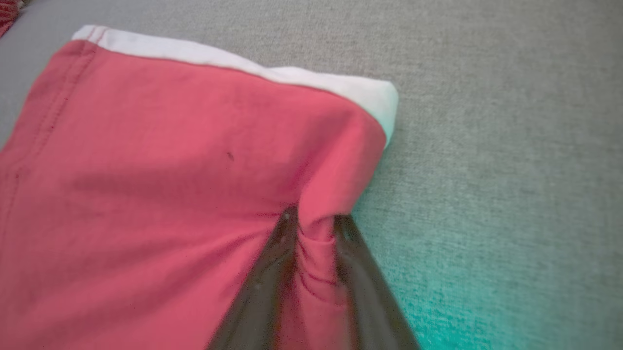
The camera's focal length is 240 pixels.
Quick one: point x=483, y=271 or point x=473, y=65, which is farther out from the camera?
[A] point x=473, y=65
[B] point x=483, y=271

A

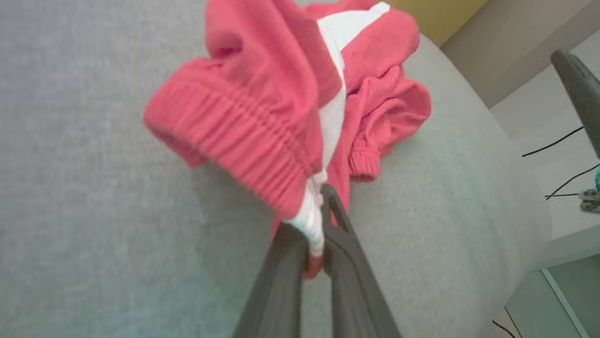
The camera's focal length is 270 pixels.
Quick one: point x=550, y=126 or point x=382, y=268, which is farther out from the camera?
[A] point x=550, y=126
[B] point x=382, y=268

A

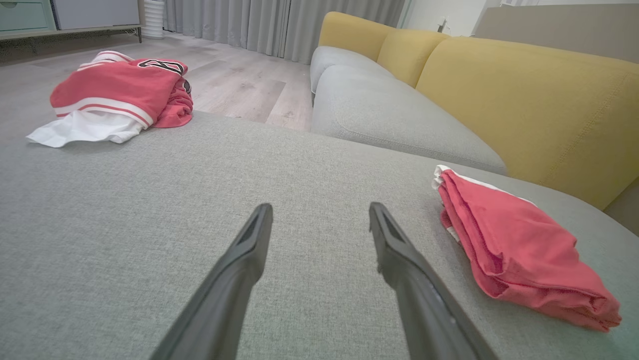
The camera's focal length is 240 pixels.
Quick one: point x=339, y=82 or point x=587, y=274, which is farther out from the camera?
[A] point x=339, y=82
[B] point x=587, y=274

A

